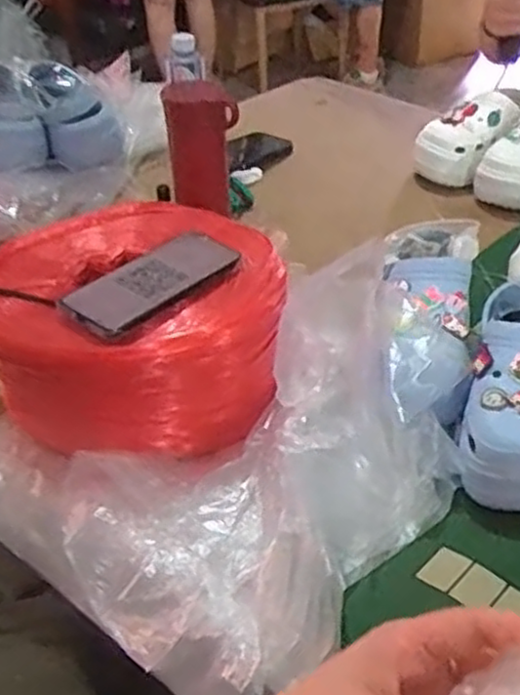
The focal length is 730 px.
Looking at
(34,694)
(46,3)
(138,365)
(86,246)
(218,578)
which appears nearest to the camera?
(218,578)

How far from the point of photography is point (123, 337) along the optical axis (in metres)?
0.612

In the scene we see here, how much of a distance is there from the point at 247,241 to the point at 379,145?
678 millimetres

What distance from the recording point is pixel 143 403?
2.125ft

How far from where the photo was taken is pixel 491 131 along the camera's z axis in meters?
1.085

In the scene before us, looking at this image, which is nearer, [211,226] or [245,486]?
[245,486]

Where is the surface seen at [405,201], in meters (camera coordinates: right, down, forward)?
(0.214, -0.213, 1.077)

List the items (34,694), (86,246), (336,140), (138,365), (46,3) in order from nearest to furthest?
(138,365)
(86,246)
(34,694)
(336,140)
(46,3)

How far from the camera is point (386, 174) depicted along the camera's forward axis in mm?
1287

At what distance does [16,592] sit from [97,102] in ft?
2.307

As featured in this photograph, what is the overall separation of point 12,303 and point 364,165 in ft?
2.523

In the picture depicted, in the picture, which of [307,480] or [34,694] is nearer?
[307,480]

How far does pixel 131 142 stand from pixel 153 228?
403 millimetres

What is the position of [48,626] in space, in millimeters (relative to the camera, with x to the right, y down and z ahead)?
(-311, 410, 1059)

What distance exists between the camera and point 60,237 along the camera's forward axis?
750 millimetres

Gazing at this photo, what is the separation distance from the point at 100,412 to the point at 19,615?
557mm

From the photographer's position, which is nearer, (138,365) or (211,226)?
(138,365)

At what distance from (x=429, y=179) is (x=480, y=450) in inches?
23.49

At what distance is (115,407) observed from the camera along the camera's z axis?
25.60 inches

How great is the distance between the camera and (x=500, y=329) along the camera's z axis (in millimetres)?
636

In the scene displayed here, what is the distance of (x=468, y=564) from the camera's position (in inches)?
22.10

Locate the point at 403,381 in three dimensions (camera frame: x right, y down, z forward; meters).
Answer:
(0.123, 0.029, 0.615)

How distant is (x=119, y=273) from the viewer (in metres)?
0.672
